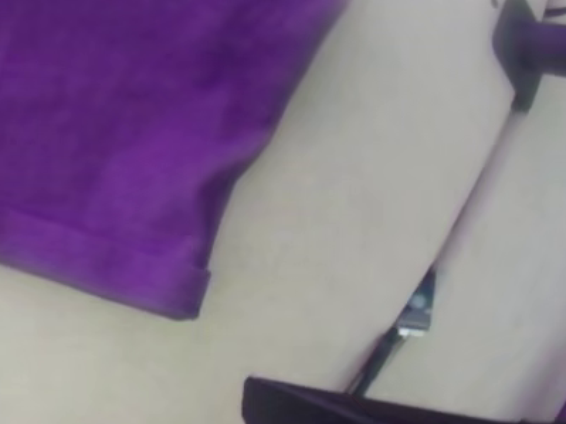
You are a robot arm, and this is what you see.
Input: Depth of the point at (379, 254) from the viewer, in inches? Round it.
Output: 9
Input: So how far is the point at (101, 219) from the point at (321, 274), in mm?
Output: 100
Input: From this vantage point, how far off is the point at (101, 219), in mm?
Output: 150
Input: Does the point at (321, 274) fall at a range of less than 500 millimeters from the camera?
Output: yes
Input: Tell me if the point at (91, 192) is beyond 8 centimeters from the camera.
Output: yes
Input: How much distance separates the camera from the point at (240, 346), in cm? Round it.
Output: 20
